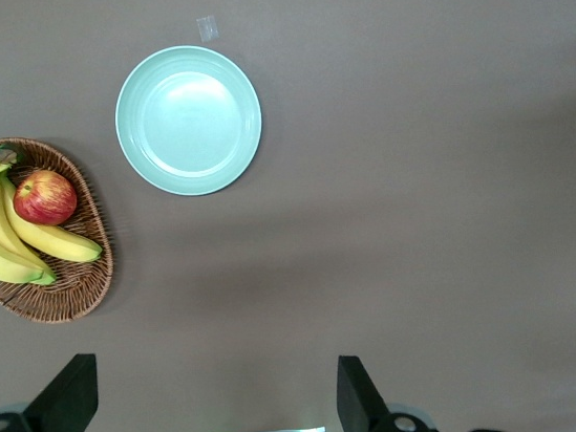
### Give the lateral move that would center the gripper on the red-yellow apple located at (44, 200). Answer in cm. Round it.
left 25 cm

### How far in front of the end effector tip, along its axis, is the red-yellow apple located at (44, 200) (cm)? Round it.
roughly 36 cm

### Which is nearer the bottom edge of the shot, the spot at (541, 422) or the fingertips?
the spot at (541, 422)

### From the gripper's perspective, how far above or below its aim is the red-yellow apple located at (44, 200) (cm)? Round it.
up 4 cm

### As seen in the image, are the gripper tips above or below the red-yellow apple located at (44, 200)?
below

